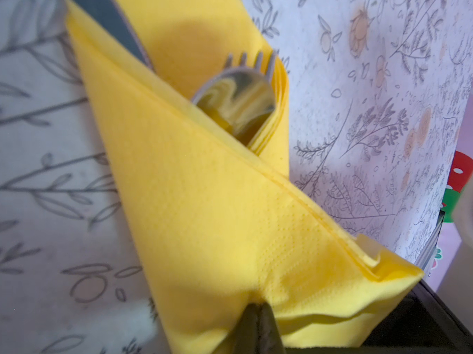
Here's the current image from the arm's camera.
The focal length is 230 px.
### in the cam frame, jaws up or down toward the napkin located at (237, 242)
Up

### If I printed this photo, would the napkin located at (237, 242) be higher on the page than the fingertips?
Yes

